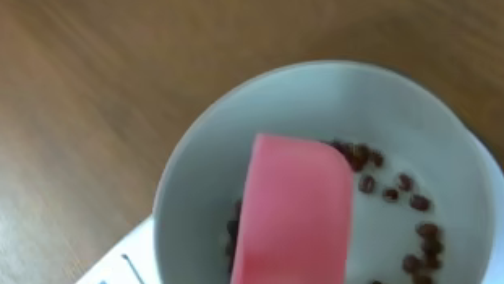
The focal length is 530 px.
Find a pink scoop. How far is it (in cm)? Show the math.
Position in the image: (295, 218)
Edge pixels: (241, 224), (348, 238)
Apparent span = √((348 - 241)² + (238 - 224)²) = 108 px
Real span ≈ 2.3 cm
Depth = focal length · real span / apparent span = 530 · 2.3 / 108 = 11.3 cm
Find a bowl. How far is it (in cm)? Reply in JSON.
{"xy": [320, 99], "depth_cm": 21.8}
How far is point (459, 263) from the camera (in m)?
0.19
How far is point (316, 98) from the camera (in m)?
0.22
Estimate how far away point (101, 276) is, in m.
0.28
